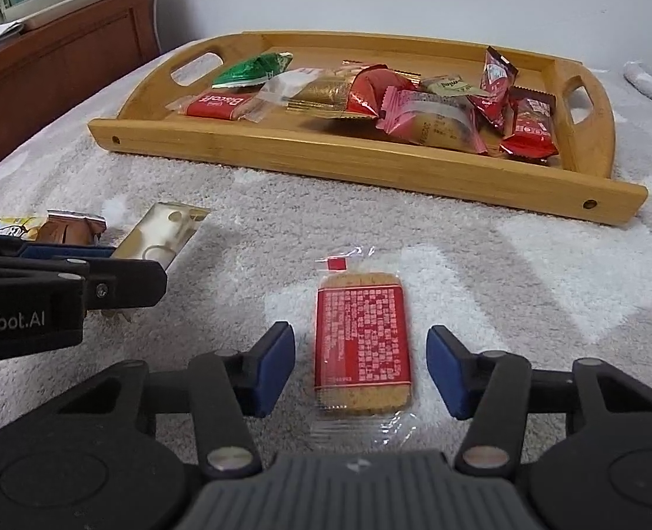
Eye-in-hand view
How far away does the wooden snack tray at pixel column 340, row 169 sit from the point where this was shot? 24.8 cm
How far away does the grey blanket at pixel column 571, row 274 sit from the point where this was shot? 19.0 cm
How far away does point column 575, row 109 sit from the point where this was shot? 29.6 cm
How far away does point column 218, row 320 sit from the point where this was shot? 19.5 cm
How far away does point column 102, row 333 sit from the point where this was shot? 19.4 cm
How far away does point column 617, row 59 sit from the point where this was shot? 47.2 cm
